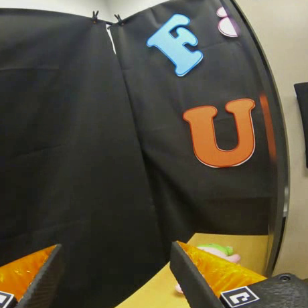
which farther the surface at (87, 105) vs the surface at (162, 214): the surface at (162, 214)
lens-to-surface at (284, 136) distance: 34.2cm
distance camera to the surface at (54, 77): 74.6cm
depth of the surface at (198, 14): 78.6cm
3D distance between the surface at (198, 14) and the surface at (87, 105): 71.1cm
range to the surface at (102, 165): 89.9cm
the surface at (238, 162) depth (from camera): 81.4cm
